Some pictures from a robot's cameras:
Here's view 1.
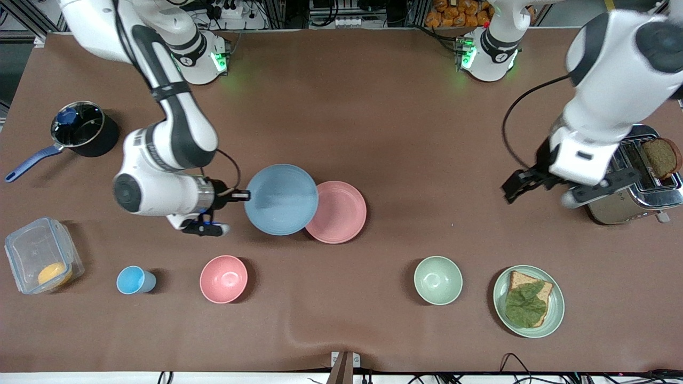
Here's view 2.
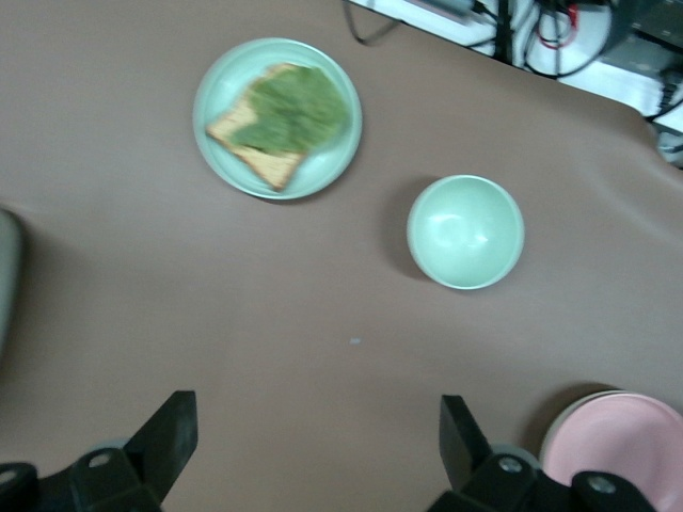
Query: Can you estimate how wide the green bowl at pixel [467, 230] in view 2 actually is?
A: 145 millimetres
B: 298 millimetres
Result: A
